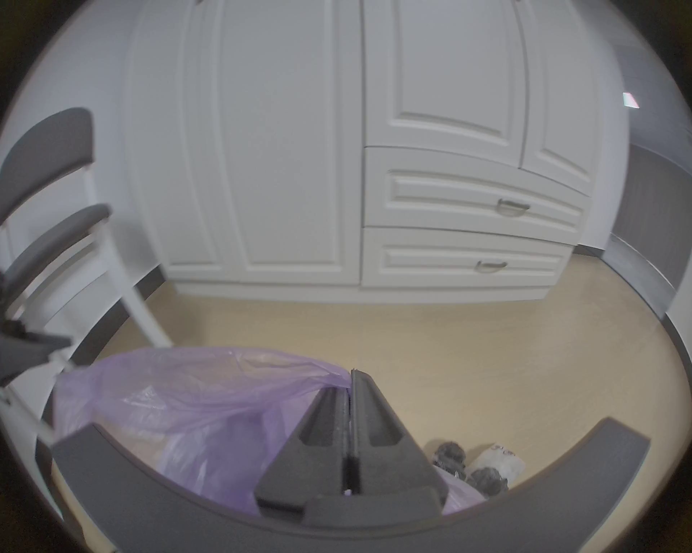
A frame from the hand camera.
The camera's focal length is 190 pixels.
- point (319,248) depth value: 19.5 in
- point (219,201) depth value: 16.7 in
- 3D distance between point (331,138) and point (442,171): 10.0 in
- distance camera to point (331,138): 13.4 in
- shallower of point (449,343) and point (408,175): point (408,175)
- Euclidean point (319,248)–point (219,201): 12.1 in
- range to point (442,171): 14.1 in
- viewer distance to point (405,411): 12.8 in
